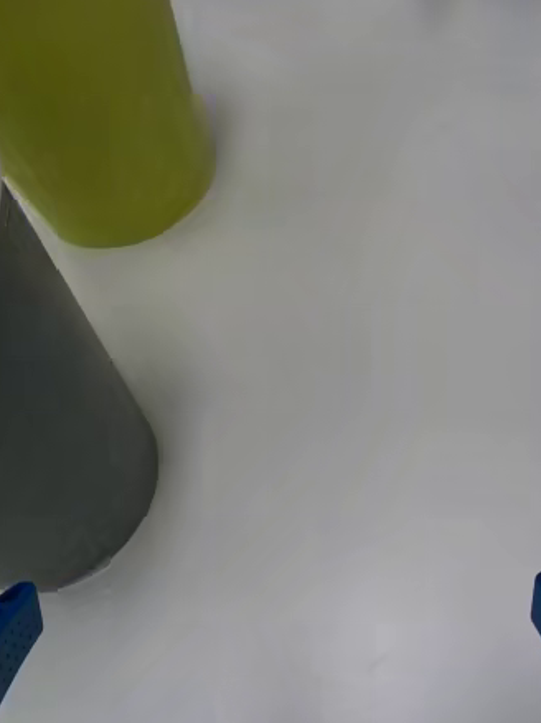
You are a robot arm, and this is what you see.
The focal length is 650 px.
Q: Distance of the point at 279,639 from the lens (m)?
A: 0.362 meters from the camera.
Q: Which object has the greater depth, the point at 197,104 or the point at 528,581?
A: The point at 197,104, I'd say.
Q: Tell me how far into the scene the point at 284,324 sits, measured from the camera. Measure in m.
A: 0.477 meters from the camera.
